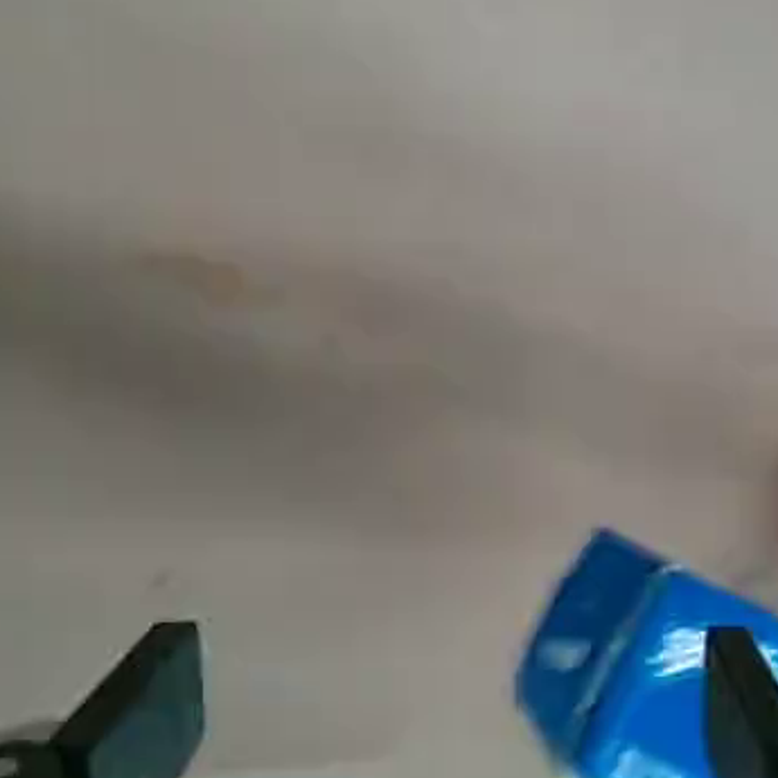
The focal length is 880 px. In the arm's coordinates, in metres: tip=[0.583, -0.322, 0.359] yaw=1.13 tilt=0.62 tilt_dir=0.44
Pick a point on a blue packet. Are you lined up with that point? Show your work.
Blue packet: pixel (607, 679)
Where the gripper would land if lowered vertically: (149, 154)
Error right in the picture ≈ 0.039 m
Error up in the picture ≈ -0.037 m
Picture right, in the arm's axes = (cos(yaw), sin(yaw)) = (cos(1.13), sin(1.13)) = (0.427, 0.904)
Picture up, in the arm's axes = (-sin(yaw), cos(yaw)) = (-0.904, 0.427)
Move = error right × picture right + error up × picture up = 0.039 × (0.427, 0.904) + (-0.037) × (-0.904, 0.427) = (0.050, 0.019) m
Goal = tip + move = (0.583, -0.322) + (0.050, 0.019) = (0.633, -0.303) m
Distance to move = √(0.050² + 0.019²) = 0.053 m
Lined up (within 0.02 m)? 0.053 ≥ 0.02, so no
